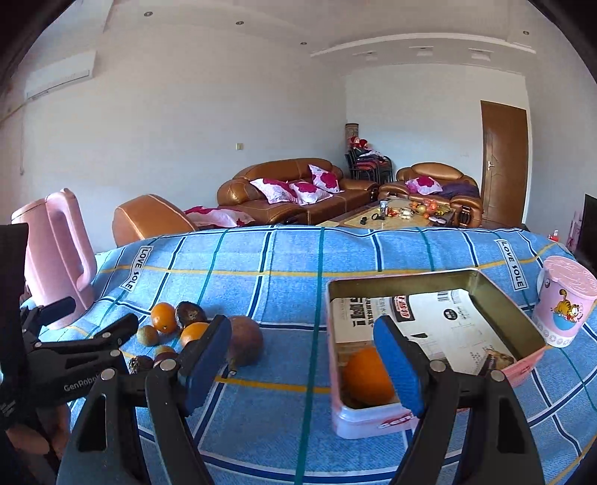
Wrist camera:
Distance of the spot at pixel (199, 75) from the lens? In metres, please. Depth: 1.740 meters.
Need to know if the spot at pixel (406, 76) is further from the camera than the spot at pixel (253, 81). yes
What's the distance from my viewpoint to the spot at pixel (474, 312)? In metres, please. About 0.217 meters from the camera.
The spot at pixel (121, 216) vs the spot at pixel (163, 367): how much deeper into the scene is the first? In metres, please. 0.943 meters more distance.
What is the true 3D distance from the spot at pixel (259, 382) to the spot at pixel (199, 75)? In metres, please. They're about 2.834 meters apart.
I'd like the distance from the camera to the spot at pixel (259, 382). In metres, please. Around 0.175 meters.
